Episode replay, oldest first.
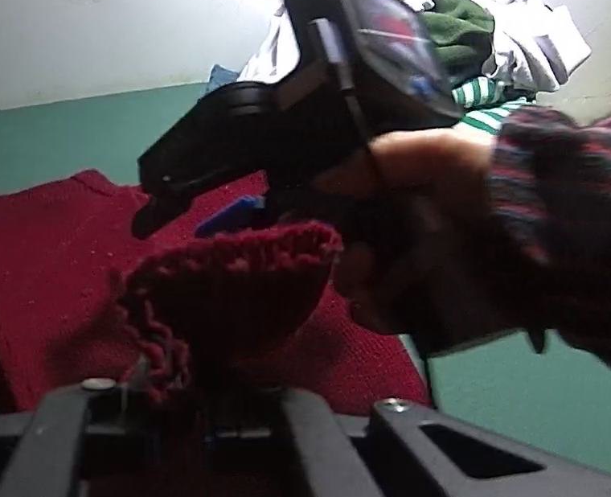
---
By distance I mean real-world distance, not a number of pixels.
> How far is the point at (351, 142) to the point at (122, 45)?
53.4 centimeters
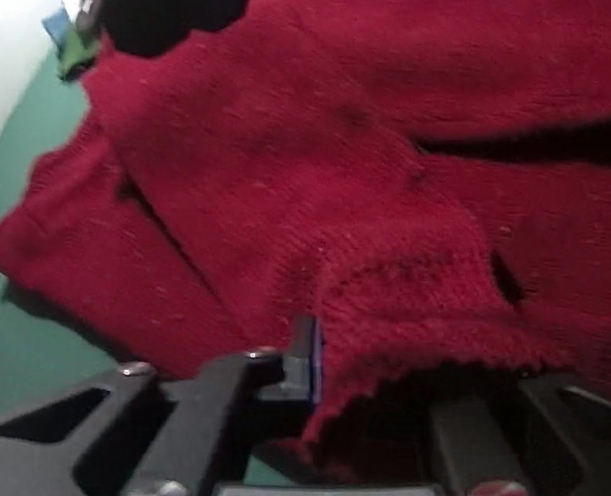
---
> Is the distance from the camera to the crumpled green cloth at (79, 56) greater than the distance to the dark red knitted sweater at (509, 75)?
yep
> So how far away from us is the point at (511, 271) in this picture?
17.5 centimeters
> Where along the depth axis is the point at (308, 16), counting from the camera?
28.5 centimeters
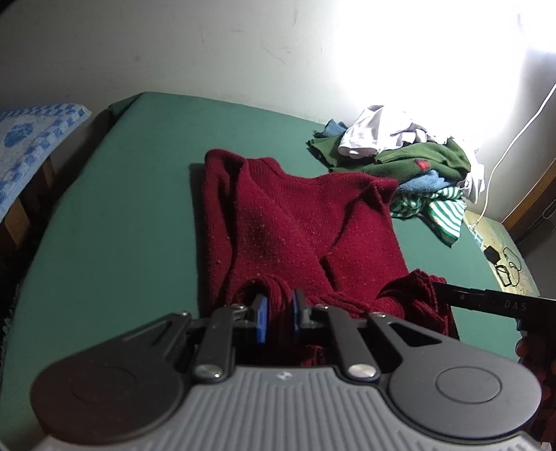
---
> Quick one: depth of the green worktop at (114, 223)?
24.4 centimeters
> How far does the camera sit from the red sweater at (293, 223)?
27.5 centimeters
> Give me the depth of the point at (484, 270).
42.7 centimeters
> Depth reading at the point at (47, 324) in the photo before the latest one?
35.1 centimeters
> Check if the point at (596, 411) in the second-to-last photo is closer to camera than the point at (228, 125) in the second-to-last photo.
yep
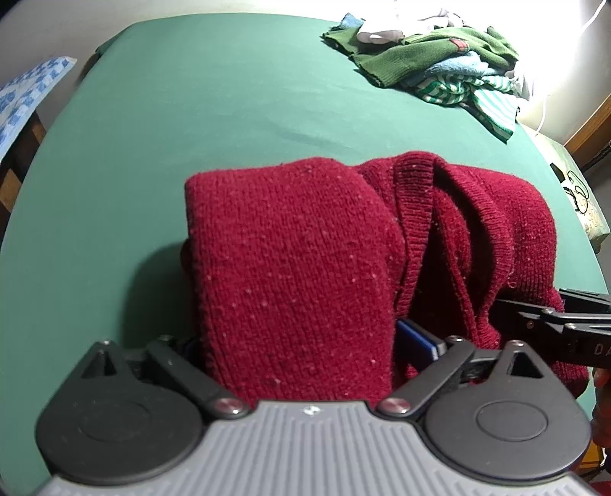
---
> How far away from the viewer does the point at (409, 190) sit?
13.8 centimeters
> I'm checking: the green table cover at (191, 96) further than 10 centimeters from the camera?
yep
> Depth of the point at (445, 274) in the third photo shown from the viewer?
36.9 centimeters
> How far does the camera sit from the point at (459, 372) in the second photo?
9.9 centimeters
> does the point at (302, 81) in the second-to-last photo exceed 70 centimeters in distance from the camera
nope
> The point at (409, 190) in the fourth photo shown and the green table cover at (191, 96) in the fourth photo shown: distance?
24.4 centimeters
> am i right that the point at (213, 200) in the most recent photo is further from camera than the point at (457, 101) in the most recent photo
nope
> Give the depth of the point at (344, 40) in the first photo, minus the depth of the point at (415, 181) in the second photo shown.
3.7 centimeters
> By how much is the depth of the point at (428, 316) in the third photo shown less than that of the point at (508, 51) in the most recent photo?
11.7 centimeters
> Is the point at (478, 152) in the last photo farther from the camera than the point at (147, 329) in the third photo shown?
yep
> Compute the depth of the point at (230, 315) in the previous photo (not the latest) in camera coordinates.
9.4 centimeters
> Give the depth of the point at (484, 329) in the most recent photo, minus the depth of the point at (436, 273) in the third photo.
-22.2 centimeters
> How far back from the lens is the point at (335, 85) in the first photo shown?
23.9 centimeters
